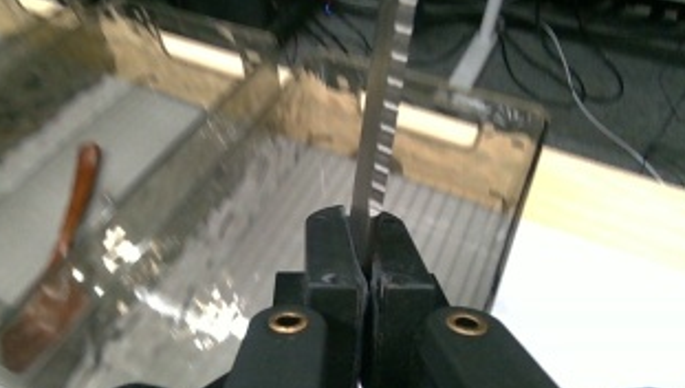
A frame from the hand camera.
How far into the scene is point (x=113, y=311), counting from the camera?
26.0 centimetres.
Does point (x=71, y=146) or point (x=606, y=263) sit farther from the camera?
Point (x=71, y=146).
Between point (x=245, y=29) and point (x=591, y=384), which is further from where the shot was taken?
Point (x=245, y=29).
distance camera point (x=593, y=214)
34.6 centimetres.
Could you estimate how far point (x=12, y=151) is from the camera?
32.7 centimetres.
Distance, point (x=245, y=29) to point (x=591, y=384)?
30.1 centimetres.
